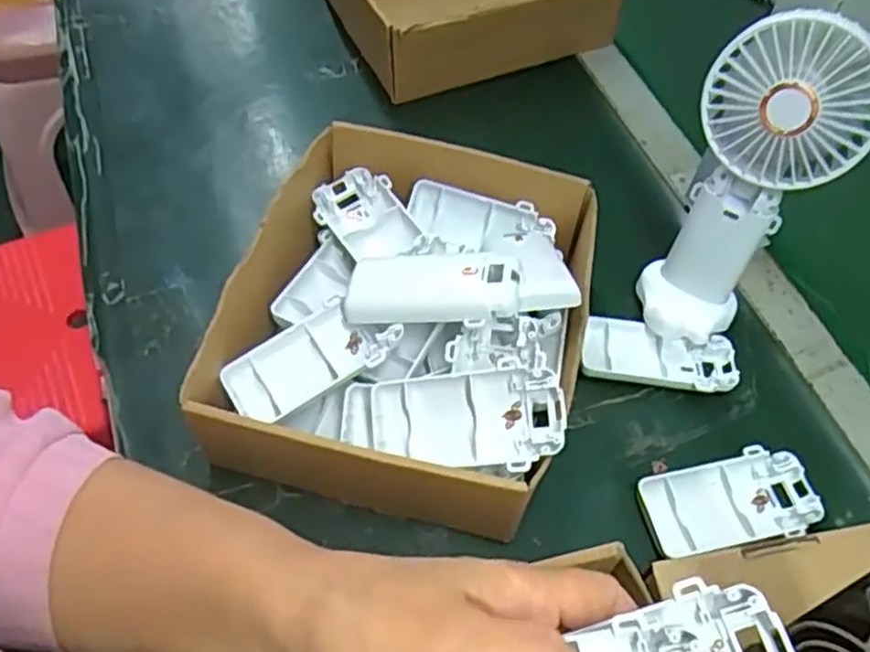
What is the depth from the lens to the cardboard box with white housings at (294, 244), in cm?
41.8
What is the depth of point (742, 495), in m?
0.399
